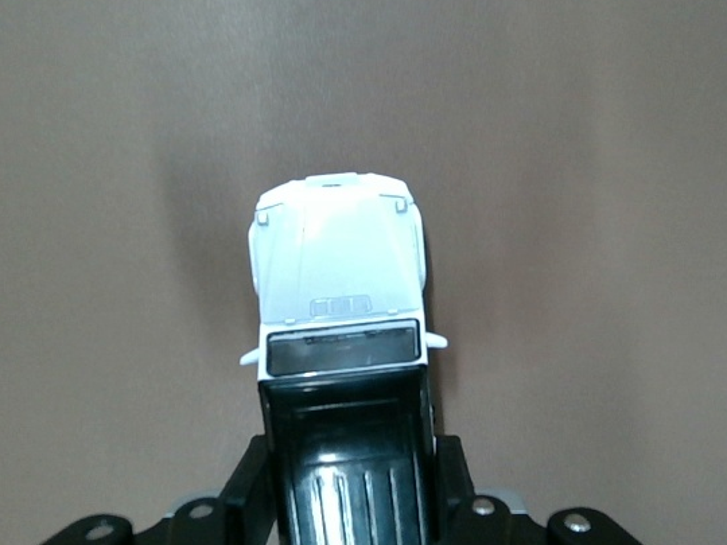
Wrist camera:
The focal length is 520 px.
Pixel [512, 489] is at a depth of 18.7cm.
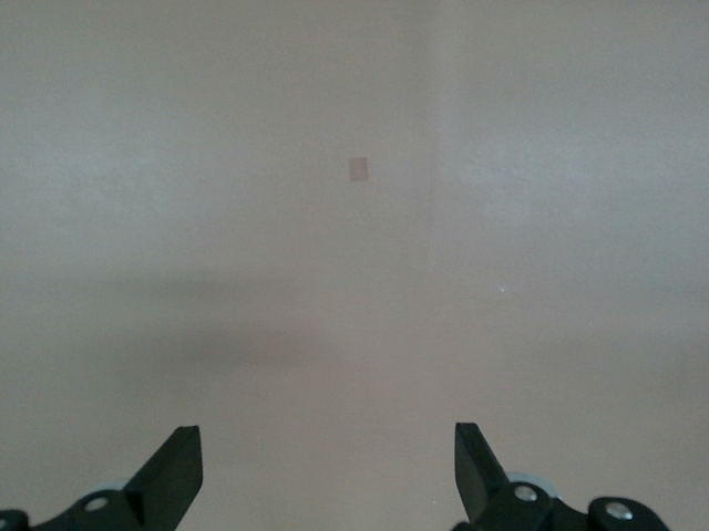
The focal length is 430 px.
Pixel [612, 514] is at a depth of 9.3cm.
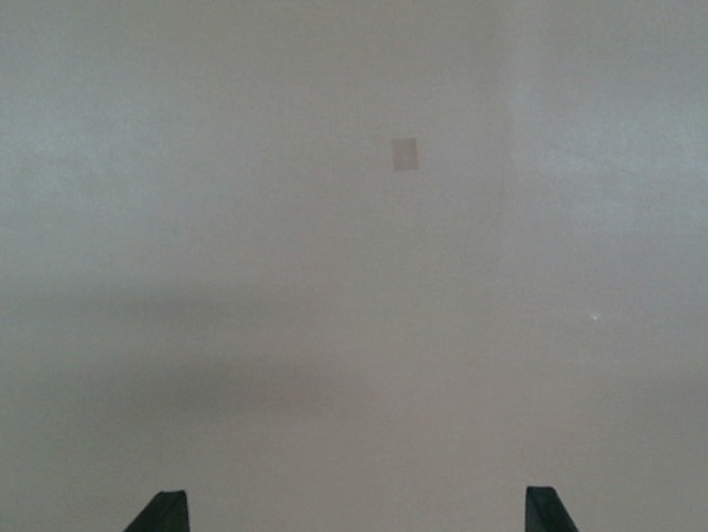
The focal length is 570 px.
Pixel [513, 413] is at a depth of 55.9cm.
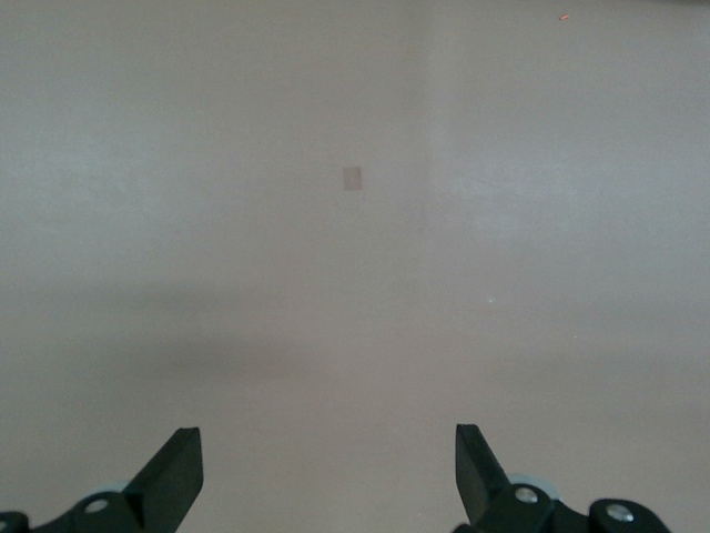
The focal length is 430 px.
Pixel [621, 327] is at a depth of 58.5cm.
